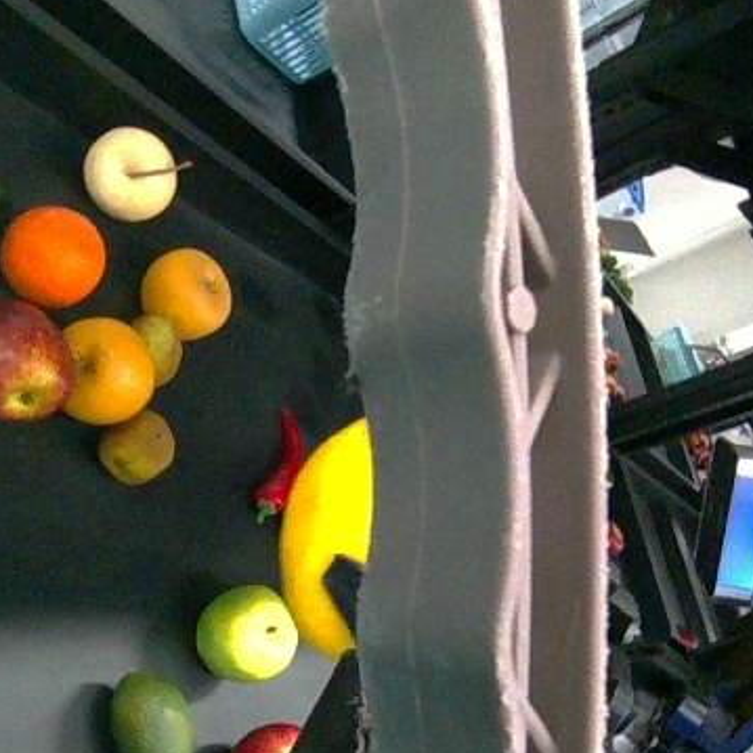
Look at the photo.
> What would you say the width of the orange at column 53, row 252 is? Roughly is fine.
A grasp on the orange at column 53, row 252 requires a jaw opening of about 77 millimeters.
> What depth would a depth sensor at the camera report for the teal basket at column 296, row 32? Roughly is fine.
The range from the camera to the teal basket at column 296, row 32 is 1199 millimeters.
